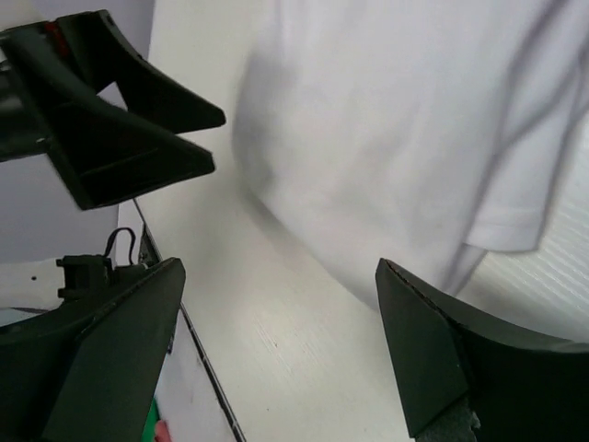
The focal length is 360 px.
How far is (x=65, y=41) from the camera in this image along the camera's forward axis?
0.236 m

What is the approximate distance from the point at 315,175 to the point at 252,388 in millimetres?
232

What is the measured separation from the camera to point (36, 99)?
190 millimetres

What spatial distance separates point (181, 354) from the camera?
532 mm

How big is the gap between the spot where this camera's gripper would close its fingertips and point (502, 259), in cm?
10.9

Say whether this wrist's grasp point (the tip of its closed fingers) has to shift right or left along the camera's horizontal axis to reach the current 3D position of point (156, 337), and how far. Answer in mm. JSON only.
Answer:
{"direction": "left", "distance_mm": 40}

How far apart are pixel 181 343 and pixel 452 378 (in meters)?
0.513

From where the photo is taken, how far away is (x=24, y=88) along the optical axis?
0.598 ft

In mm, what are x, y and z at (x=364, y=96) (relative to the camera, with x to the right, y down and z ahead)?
(47, -87, 240)

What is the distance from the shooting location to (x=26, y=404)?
6.3 centimetres

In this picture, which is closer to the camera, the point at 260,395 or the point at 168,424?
the point at 260,395

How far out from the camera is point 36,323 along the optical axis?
7.9cm

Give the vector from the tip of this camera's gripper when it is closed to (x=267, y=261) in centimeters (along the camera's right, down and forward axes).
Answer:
(-2.0, 1.6, 19.4)

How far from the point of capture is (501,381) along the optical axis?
6.1 cm

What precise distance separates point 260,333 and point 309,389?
8.1 cm

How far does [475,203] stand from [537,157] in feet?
0.114

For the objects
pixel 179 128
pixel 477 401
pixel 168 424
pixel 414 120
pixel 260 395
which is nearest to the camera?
pixel 477 401

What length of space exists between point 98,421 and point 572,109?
7.85 inches

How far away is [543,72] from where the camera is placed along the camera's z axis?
157 millimetres

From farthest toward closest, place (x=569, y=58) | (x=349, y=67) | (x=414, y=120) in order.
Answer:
1. (x=349, y=67)
2. (x=414, y=120)
3. (x=569, y=58)

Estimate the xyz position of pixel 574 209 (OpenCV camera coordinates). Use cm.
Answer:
(11.7, -0.7, 14.8)

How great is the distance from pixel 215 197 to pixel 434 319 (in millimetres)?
374

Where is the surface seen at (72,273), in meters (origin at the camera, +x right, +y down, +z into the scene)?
(-0.325, 0.068, 0.522)

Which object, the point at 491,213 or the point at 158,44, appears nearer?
the point at 491,213

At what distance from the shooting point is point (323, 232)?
0.278 meters

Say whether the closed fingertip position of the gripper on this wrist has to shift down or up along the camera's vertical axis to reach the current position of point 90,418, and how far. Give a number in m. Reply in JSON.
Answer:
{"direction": "down", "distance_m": 0.028}

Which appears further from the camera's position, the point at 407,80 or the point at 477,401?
the point at 407,80
